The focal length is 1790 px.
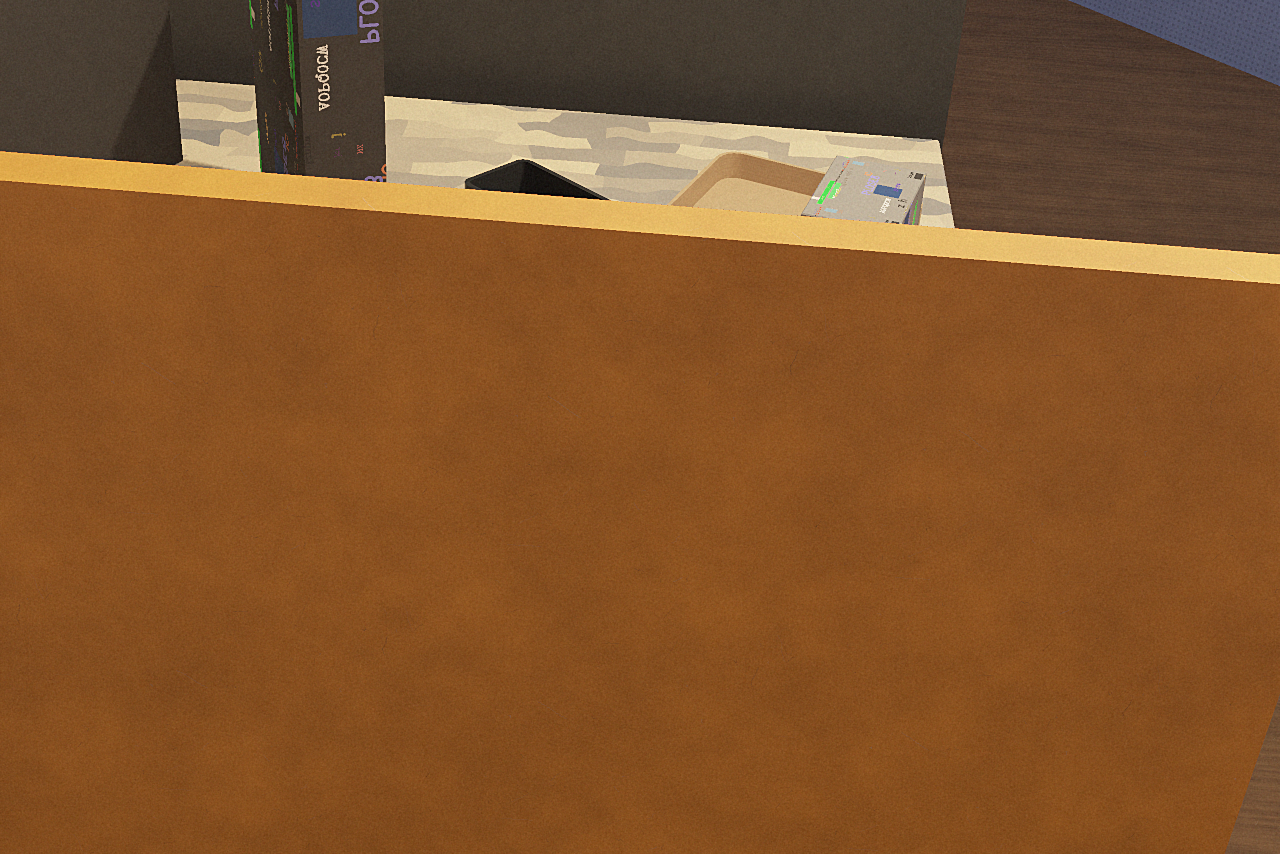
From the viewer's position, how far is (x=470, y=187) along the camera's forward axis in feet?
4.498

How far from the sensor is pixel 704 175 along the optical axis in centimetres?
146.8

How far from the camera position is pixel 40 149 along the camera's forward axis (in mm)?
1171

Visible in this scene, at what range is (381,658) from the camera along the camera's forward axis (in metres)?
0.663

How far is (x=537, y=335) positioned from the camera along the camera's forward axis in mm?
581

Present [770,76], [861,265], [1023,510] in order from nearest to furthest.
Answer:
[861,265] → [1023,510] → [770,76]

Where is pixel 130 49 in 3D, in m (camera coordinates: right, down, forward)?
(-0.348, -0.258, 1.219)

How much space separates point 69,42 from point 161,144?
127 mm

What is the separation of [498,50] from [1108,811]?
1.112 metres

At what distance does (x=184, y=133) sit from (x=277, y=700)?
37.62 inches

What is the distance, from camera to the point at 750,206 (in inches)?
57.85

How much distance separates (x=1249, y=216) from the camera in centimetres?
358.2

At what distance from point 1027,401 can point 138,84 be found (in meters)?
0.839

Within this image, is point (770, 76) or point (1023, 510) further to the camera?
point (770, 76)

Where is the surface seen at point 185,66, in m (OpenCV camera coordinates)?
(-0.422, -0.335, 1.659)

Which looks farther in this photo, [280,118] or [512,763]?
[280,118]

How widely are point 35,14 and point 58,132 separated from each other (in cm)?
8.4

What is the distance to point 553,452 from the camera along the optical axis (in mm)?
606

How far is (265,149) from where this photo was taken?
4.545 ft

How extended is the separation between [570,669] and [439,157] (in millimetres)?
927

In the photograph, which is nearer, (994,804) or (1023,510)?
(1023,510)

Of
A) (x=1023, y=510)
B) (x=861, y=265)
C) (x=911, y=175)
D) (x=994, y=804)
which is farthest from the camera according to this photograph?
(x=911, y=175)

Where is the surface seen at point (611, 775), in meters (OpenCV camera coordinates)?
(-0.011, 0.134, 0.689)
